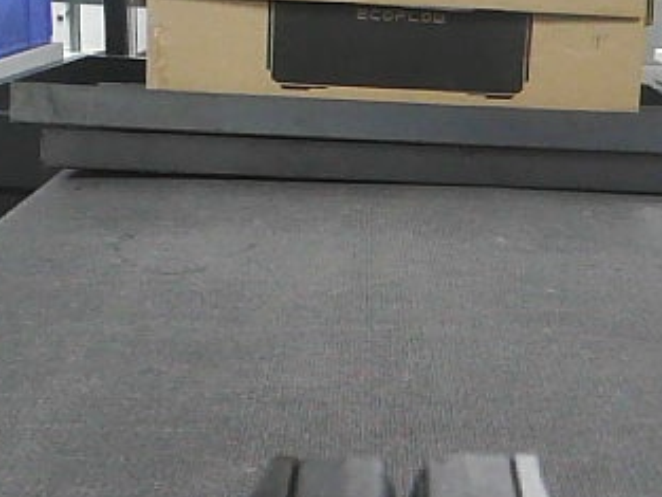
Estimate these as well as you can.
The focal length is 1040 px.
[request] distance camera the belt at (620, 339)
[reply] 60.8 centimeters.
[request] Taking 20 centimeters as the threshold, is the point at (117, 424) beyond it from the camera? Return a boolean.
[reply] True
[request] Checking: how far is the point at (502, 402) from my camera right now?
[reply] 52.4 centimeters.
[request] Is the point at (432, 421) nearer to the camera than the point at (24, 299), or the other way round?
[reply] The point at (432, 421).
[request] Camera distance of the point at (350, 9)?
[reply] 92.8 centimeters.
